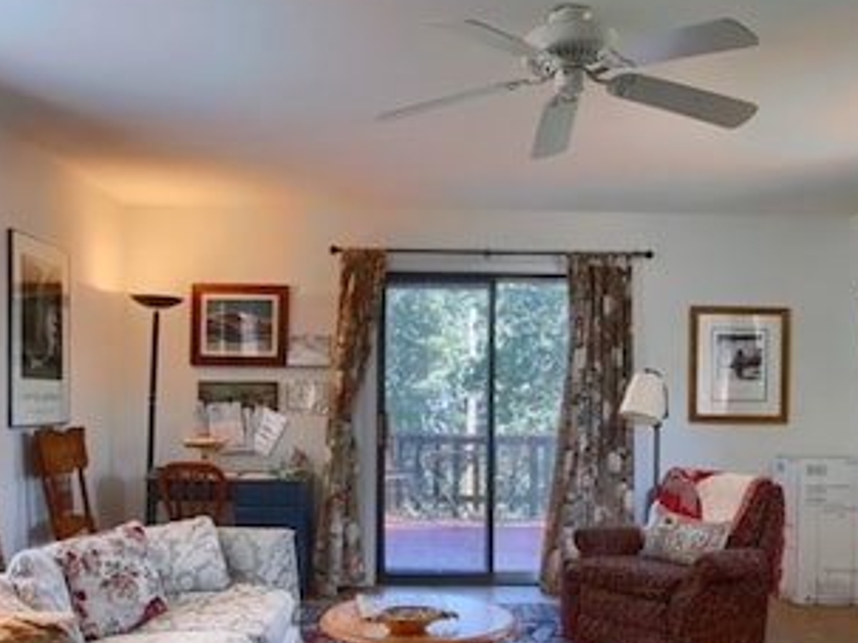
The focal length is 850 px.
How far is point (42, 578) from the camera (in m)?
2.645
